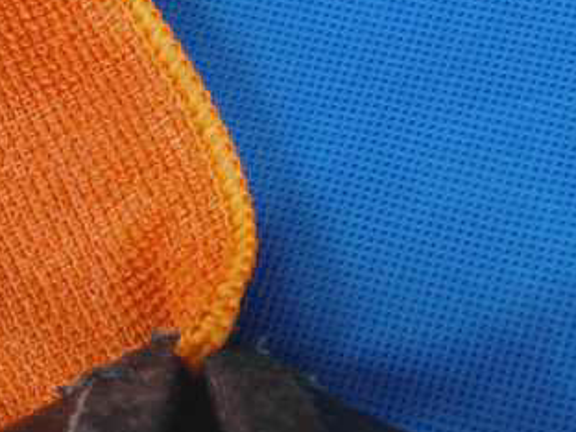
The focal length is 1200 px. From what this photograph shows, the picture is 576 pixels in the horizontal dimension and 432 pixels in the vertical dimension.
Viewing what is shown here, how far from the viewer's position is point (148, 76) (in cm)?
17.2

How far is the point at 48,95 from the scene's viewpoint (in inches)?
6.89

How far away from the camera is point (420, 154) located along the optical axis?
0.183 meters

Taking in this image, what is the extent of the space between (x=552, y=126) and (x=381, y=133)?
1.00 inches

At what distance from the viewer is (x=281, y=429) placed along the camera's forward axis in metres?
0.117

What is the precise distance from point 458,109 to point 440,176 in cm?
1.1

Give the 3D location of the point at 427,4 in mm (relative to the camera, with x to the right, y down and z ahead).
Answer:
(21, -32, 190)

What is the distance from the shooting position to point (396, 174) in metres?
0.182

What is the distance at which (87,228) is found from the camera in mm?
170

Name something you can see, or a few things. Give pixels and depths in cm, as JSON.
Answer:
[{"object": "hem", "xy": [218, 298], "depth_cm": 14.6}]

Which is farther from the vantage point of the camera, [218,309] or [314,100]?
[314,100]

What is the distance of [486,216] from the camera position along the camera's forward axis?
180 millimetres

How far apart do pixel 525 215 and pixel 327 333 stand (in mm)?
34

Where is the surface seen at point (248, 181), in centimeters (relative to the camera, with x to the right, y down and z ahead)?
(-0.6, -0.5, 18.1)

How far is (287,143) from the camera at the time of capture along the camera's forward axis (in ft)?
0.599

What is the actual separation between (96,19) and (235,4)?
0.024m
